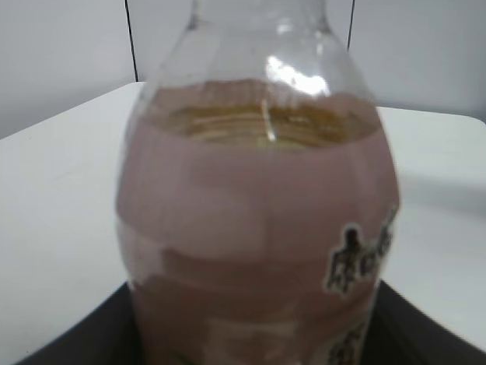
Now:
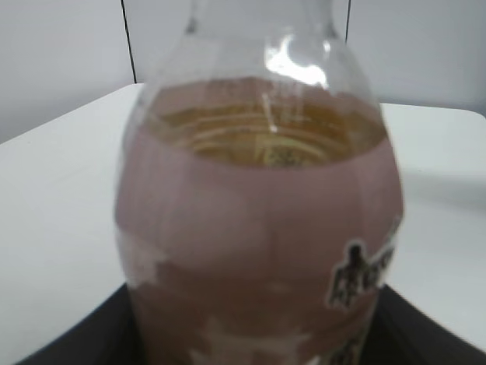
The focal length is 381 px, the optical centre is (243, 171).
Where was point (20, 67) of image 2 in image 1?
[21, 63]
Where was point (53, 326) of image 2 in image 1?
[50, 322]
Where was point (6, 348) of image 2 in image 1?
[2, 343]
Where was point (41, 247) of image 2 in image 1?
[39, 243]
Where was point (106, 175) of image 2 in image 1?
[106, 173]
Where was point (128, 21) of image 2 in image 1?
[131, 19]
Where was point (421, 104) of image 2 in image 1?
[422, 109]
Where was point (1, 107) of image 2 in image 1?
[2, 102]
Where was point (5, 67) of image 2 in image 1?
[7, 62]
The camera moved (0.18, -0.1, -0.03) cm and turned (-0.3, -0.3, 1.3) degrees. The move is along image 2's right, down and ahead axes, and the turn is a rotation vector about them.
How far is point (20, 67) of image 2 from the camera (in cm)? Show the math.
Match in image 1: (21, 63)
Lens distortion: small
With the camera's turn undone = (21, 63) rotated by (0.3, 0.3, -1.3) degrees = (21, 66)
Shift in x = 21 - 20 = 1 px, too small to triangulate
Depth by eye: about 47.6 cm
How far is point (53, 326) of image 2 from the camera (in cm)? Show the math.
Match in image 1: (50, 322)
Lens distortion: small
With the camera's turn undone = (50, 322) rotated by (0.3, 0.3, -1.3) degrees = (56, 324)
Shift in x = 56 - 53 = 3 px, too small to triangulate
Depth by eye: about 20.2 cm
